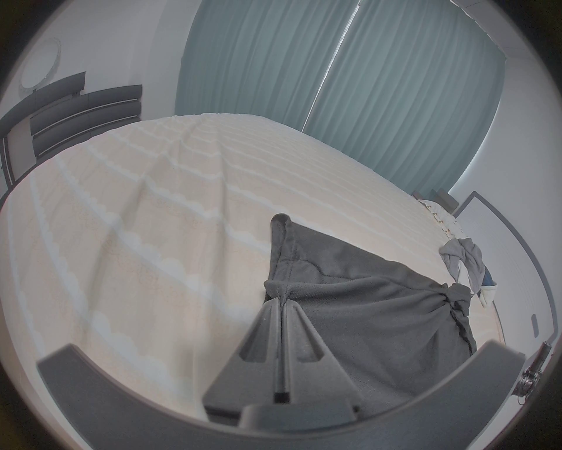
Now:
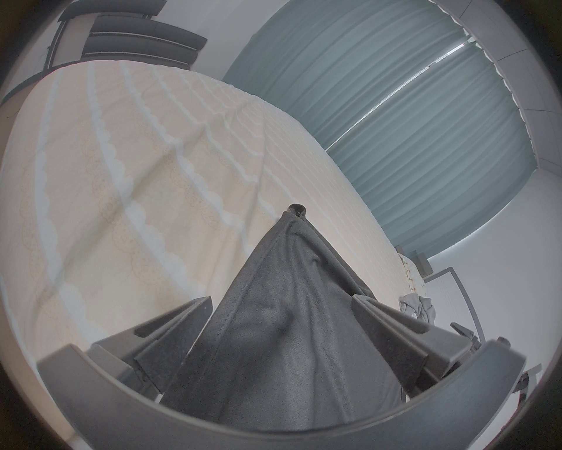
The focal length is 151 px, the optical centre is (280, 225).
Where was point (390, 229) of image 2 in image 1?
[399, 179]
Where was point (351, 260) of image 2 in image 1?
[373, 242]
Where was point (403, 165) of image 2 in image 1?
[384, 109]
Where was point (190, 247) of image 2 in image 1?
[162, 341]
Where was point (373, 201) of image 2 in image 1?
[371, 159]
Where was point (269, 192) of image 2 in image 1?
[242, 216]
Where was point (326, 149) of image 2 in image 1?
[302, 129]
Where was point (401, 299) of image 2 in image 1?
[442, 250]
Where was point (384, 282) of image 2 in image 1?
[418, 244]
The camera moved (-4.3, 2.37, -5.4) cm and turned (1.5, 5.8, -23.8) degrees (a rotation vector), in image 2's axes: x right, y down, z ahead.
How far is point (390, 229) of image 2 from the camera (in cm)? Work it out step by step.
Same point in image 1: (399, 179)
Lens distortion: too large to triangulate
Depth by eye ~ 147.3 cm
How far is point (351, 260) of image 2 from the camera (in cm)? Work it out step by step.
Same point in image 1: (373, 242)
Lens distortion: too large to triangulate
Depth by eye ~ 33.2 cm
